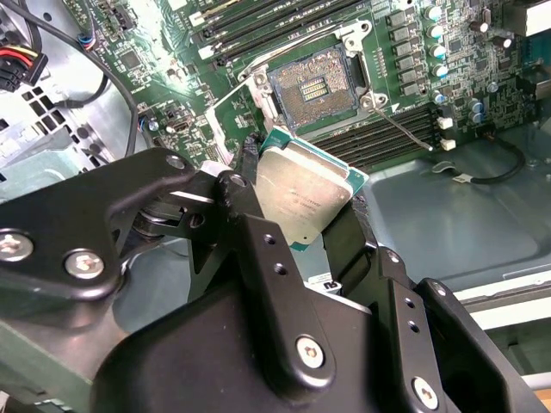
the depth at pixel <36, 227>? 65 millimeters
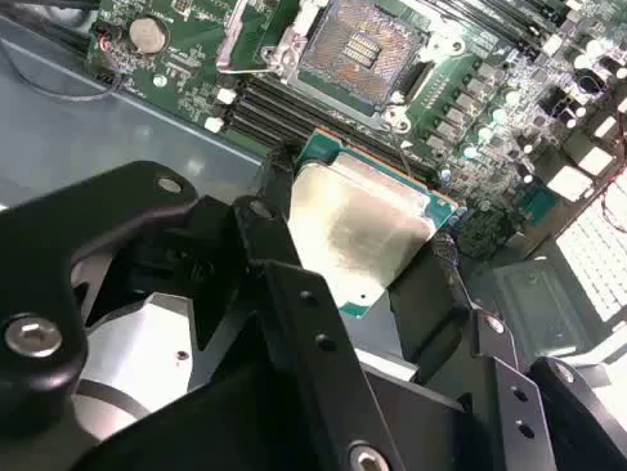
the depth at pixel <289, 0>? 285 millimeters
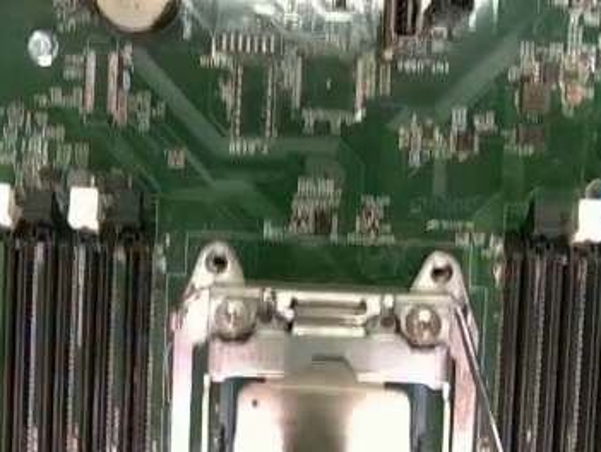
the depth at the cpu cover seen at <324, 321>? 165 millimeters
